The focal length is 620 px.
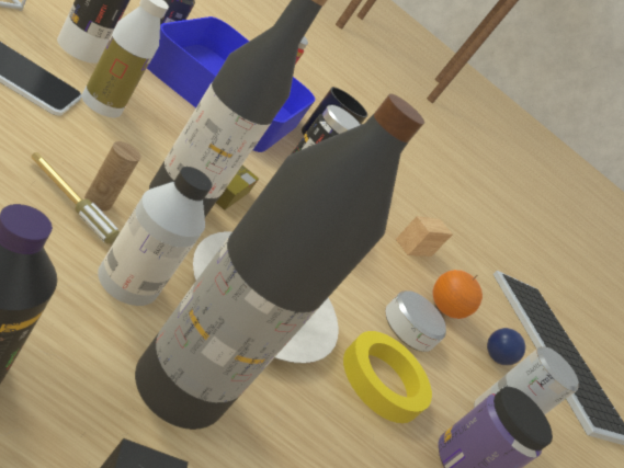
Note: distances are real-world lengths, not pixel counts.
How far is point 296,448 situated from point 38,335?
9.64 inches

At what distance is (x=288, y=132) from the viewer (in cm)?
109.8

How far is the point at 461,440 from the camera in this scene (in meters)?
0.660

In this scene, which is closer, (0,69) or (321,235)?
(321,235)

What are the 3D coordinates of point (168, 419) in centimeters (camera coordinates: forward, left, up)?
(50.4, 11.7, -15.1)

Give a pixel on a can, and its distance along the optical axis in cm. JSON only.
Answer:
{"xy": [416, 321], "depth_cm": 80.3}

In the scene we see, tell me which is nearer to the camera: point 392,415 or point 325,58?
point 392,415

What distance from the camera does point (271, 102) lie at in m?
0.647

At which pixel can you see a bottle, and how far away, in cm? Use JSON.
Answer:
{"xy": [276, 269], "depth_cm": 42.2}

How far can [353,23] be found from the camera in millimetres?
2190

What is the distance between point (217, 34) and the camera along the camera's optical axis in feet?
3.764

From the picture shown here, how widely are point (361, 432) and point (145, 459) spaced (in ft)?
0.926

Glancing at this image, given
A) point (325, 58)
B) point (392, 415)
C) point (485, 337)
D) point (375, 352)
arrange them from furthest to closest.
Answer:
1. point (325, 58)
2. point (485, 337)
3. point (375, 352)
4. point (392, 415)

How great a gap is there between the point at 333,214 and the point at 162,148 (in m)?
0.474

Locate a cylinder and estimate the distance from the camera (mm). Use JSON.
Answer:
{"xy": [113, 175], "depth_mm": 625}

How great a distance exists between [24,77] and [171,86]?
25.7 centimetres

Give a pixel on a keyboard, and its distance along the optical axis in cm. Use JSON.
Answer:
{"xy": [554, 337], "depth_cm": 110.9}

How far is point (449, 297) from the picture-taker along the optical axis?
913 millimetres

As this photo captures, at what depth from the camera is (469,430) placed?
655 millimetres

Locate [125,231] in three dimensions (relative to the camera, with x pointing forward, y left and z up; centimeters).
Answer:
(55.2, 16.5, 0.2)

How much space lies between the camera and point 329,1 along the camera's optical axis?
2.214m
